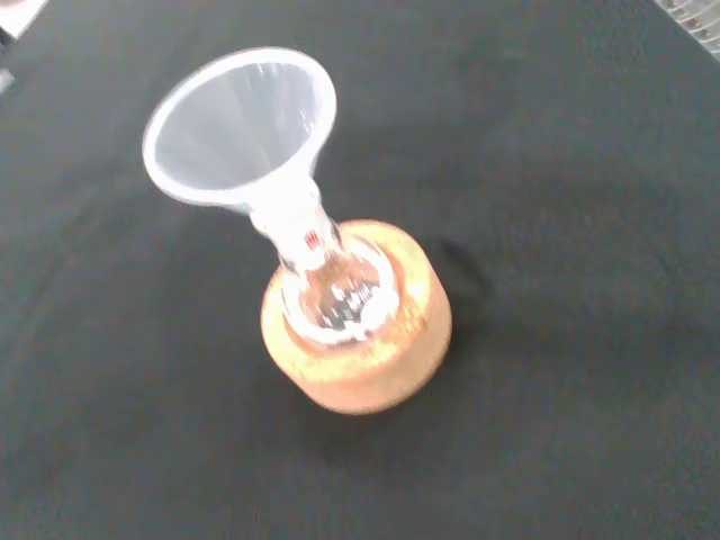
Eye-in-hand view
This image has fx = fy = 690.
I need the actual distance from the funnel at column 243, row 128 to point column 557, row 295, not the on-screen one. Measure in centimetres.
roughly 14.7 centimetres
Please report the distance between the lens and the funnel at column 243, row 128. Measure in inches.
About 9.8 inches.
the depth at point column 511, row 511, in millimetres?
Roughly 251 millimetres.
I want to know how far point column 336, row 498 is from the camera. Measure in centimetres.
Around 27.9 centimetres.
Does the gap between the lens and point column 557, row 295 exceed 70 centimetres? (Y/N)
N
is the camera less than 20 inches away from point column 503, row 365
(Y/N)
Y
